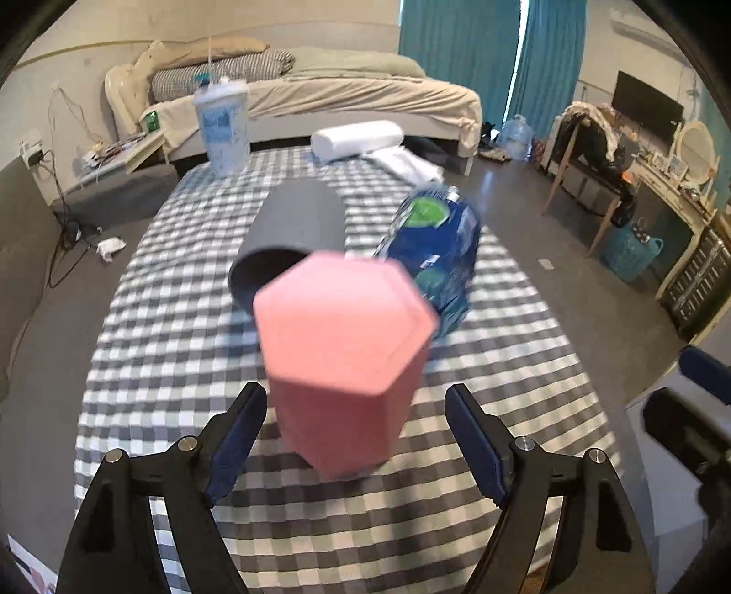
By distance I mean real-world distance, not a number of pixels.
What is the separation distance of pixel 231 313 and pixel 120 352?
0.10 meters

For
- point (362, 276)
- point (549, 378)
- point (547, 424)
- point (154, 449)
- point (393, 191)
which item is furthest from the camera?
point (393, 191)

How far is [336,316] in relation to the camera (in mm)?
75

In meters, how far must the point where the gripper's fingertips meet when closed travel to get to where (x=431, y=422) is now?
0.06

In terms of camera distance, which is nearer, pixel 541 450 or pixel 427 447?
pixel 541 450

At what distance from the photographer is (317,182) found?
196 mm

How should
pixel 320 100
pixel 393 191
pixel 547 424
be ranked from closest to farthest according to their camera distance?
pixel 547 424
pixel 393 191
pixel 320 100

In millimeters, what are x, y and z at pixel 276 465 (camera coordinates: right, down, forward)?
(-42, 81, 130)

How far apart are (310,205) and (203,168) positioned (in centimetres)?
35.3

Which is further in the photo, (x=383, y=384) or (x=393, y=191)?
(x=393, y=191)

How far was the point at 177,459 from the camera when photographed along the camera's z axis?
0.199ft

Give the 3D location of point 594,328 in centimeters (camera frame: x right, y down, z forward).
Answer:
(99.9, 6.4, 85.4)

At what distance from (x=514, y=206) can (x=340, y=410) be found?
179.7 centimetres

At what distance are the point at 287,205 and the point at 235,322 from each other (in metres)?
0.09

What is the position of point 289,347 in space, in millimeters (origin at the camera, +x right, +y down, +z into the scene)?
(-16, 9, 69)

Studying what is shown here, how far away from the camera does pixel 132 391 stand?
0.14 meters

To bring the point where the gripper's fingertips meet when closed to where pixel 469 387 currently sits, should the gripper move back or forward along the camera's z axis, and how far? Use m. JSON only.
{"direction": "forward", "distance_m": 0.032}

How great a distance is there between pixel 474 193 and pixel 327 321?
1705 millimetres

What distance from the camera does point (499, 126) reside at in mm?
2733

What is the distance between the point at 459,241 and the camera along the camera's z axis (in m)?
0.16

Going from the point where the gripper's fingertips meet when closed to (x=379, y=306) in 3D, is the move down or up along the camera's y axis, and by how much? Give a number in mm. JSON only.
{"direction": "up", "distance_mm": 36}

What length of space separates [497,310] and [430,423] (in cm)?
11.2

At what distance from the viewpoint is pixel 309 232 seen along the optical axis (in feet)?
0.50

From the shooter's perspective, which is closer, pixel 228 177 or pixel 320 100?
pixel 228 177

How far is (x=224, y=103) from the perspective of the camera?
10.41 inches

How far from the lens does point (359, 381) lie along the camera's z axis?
64 millimetres

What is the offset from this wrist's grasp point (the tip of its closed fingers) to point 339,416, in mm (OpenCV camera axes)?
(-4, -7, -58)
